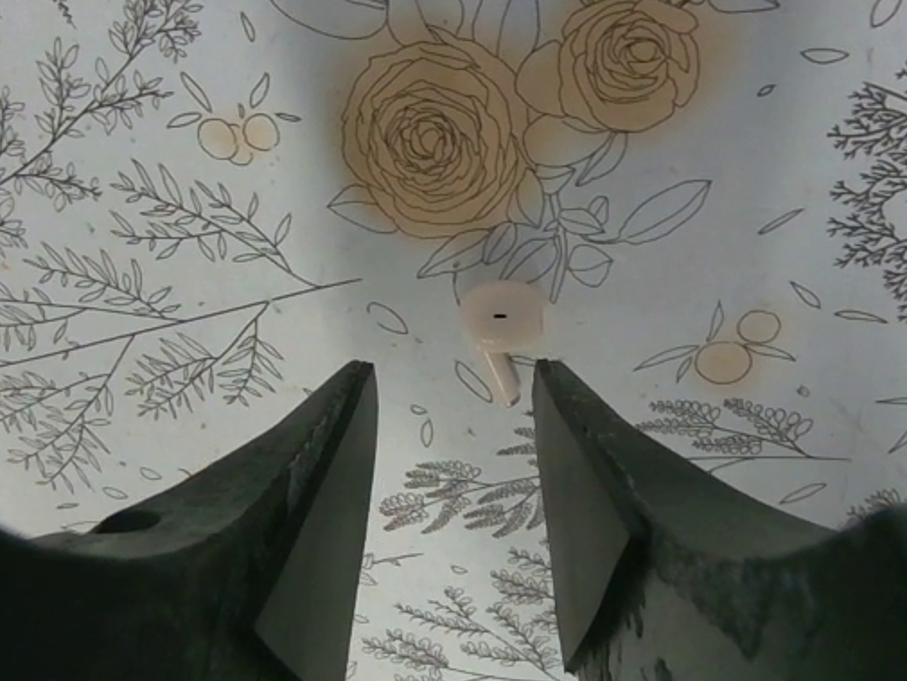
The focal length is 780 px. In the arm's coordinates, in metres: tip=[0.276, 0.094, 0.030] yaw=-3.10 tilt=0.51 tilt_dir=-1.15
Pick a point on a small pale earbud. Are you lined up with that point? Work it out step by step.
Small pale earbud: at (500, 306)
Going straight down, the gripper lands at: (480, 318)
Error right in the picture ≈ 0.005 m
Error up in the picture ≈ 0.003 m
Picture right, in the arm's axes = (cos(yaw), sin(yaw)) = (cos(-3.10), sin(-3.10)) = (-0.999, -0.042)
Picture up, in the arm's axes = (-sin(yaw), cos(yaw)) = (0.042, -0.999)
Move = error right × picture right + error up × picture up = 0.005 × (-0.999, -0.042) + 0.003 × (0.042, -0.999) = (-0.005, -0.003) m
New position = tip + move = (0.276, 0.094) + (-0.005, -0.003) = (0.271, 0.091) m
Distance to move = √((-0.005)² + (-0.003)²) = 0.006 m
Lined up (within 0.02 m)? 0.006 < 0.02, so yes
